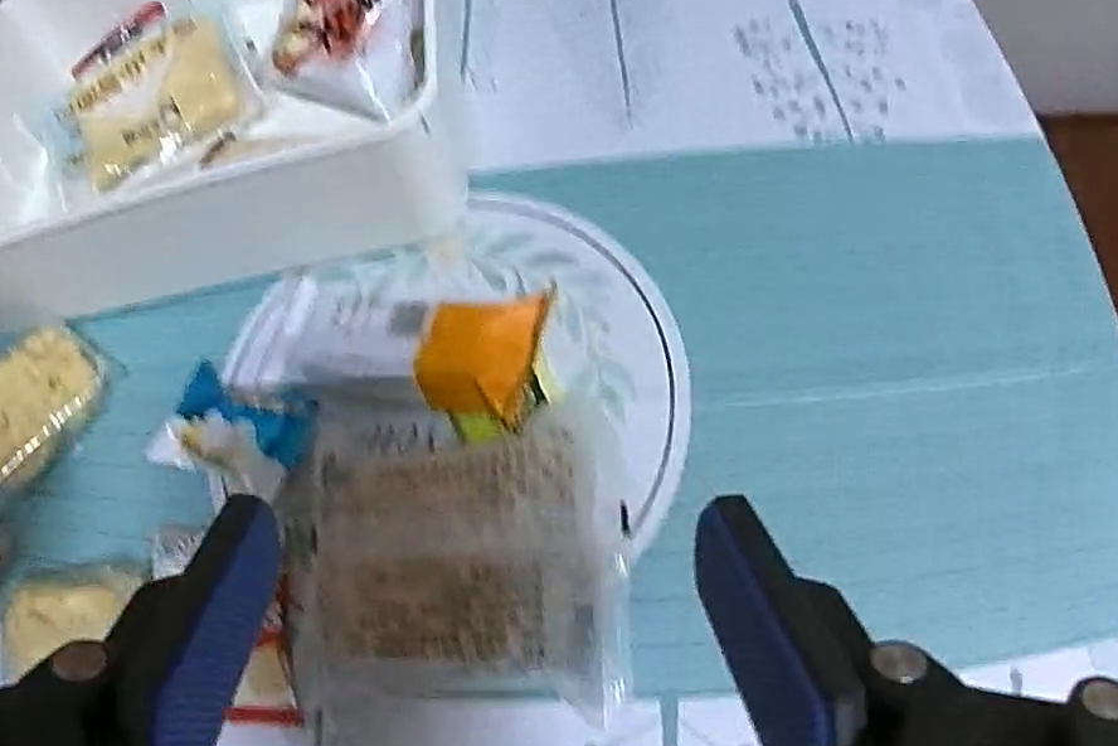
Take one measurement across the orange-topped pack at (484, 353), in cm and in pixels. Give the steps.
Real size ≈ 4.3 cm
Edges: (422, 339), (536, 365)
Size in pixels = √((536 - 422)² + (365 - 339)²) = 117 px
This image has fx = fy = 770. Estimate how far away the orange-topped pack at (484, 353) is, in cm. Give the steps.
Depth = focal length × real size / size in pixels = 770 × 4.3 / 117 = 28.3 cm
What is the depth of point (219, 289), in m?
0.362
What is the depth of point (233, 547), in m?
0.099
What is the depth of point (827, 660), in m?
0.073
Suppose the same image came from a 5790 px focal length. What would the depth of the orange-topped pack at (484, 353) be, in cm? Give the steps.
Depth = focal length × real size / size in pixels = 5790 × 4.3 / 117 = 212.8 cm
